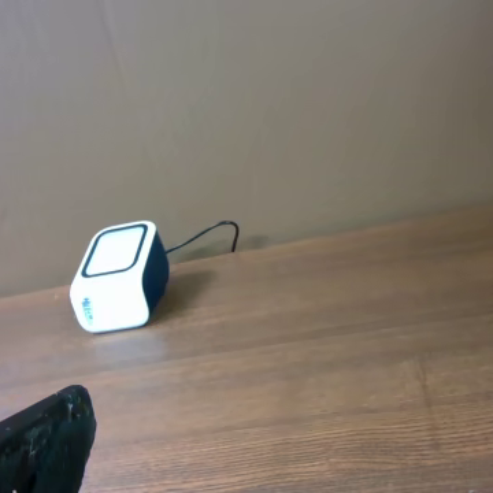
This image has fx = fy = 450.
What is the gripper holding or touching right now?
The gripper doesn't appear to be holding or touching anything.
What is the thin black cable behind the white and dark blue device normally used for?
It is normally used to carry power or data to a device.
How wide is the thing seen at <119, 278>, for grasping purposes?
11cm
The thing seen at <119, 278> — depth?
50cm
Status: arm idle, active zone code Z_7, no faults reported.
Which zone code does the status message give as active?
The active zone code is Z_7.
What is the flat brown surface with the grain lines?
It looks like a wooden tabletop.
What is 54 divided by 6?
It is 9.
